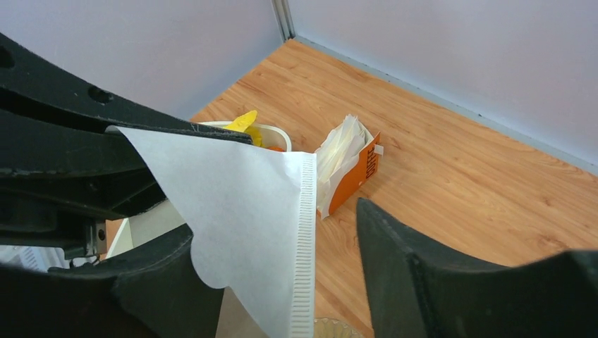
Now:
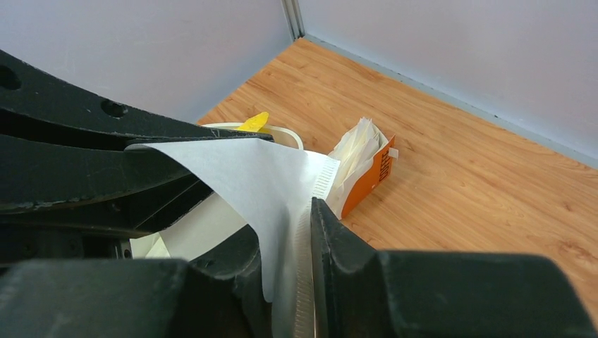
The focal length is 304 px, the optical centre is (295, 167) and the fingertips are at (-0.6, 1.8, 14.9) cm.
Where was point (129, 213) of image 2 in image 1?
[106, 193]
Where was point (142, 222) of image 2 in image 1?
[117, 204]
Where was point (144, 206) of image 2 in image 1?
[122, 189]
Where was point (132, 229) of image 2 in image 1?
[108, 209]
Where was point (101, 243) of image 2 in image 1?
[76, 221]
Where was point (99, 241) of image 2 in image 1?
[74, 218]
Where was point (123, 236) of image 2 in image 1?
[99, 216]
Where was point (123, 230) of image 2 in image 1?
[99, 209]
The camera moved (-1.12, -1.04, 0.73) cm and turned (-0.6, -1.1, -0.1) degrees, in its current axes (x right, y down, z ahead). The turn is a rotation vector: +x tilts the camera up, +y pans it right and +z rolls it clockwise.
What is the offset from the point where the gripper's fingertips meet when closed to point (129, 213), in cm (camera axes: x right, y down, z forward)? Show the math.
Match in image 1: (106, 193)
Lens distortion: small
Corrected for the turn = (106, 193) rotated by (0.6, 1.1, 0.1) degrees = (114, 189)
Disparity in y = 189 - 213 = -24 px
Pixels from centre = 189 - 167 = 22 px
Depth = (focal length * move down - pixels from centre * move ahead) / disparity = (304 * (-1.04) - 22 * 0.73) / (-24) = (-316.16 - 16.06) / (-24) = -332.22 / (-24) = 13.8 cm
Right of the camera = (x - centre x) * depth / focal length = (129 - 295) * 13.8 / 304 = -7.5 cm
Down from the camera = (y - centre y) * depth / focal length = (213 - 167) * 13.8 / 304 = 2.1 cm
Offset = (right, down, depth) - fingertips = (-7.5, 2.1, 13.8) - (-0.6, 1.8, 14.9) = (-6.9, 0.3, -1.1) cm
Would closing now pinch that exact spot? no
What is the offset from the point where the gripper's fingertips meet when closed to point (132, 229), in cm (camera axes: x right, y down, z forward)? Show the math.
Match in image 1: (108, 209)
Lens distortion: small
Corrected for the turn = (108, 209) rotated by (0.6, 1.1, 0.1) degrees = (116, 205)
Disparity in y = 205 - 229 = -24 px
Pixels from centre = 205 - 167 = 38 px
Depth = (focal length * move down - pixels from centre * move ahead) / disparity = (304 * (-1.04) - 38 * 0.73) / (-24) = (-316.16 - 27.74) / (-24) = -343.9 / (-24) = 14.3 cm
Right of the camera = (x - centre x) * depth / focal length = (132 - 295) * 14.3 / 304 = -7.7 cm
Down from the camera = (y - centre y) * depth / focal length = (229 - 167) * 14.3 / 304 = 2.9 cm
Offset = (right, down, depth) - fingertips = (-7.7, 2.9, 14.3) - (-0.6, 1.8, 14.9) = (-7.1, 1.1, -0.6) cm
Would closing now pinch that exact spot? no
